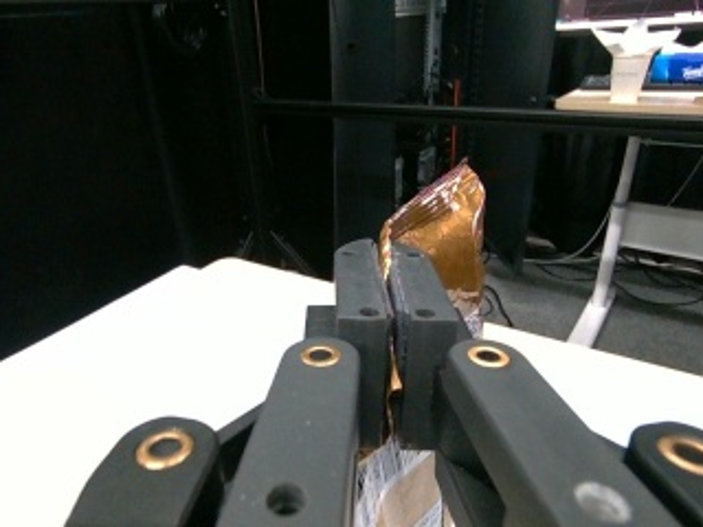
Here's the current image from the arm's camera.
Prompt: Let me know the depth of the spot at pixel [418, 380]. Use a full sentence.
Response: From the lens, the spot at pixel [418, 380] is about 3.2 inches away.

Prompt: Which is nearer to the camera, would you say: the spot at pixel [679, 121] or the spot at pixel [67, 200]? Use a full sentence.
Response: In the depth comparison of the spot at pixel [679, 121] and the spot at pixel [67, 200], the closer one is the spot at pixel [679, 121].

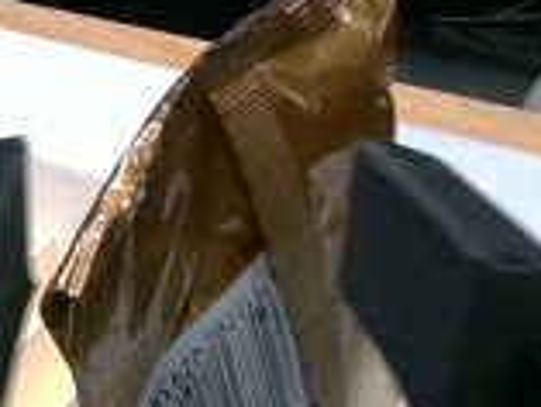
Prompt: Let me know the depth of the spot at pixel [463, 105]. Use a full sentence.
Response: From the lens, the spot at pixel [463, 105] is about 18.9 inches away.

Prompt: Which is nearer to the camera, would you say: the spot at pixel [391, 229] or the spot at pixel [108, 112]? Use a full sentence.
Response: In the depth comparison of the spot at pixel [391, 229] and the spot at pixel [108, 112], the closer one is the spot at pixel [391, 229].

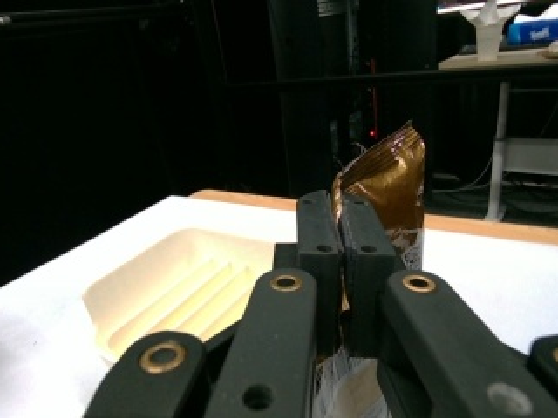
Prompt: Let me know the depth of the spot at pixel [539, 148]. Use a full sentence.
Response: From the lens, the spot at pixel [539, 148] is about 56.9 inches away.

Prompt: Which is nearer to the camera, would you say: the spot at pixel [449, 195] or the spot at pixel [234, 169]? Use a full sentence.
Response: In the depth comparison of the spot at pixel [449, 195] and the spot at pixel [234, 169], the closer one is the spot at pixel [234, 169].

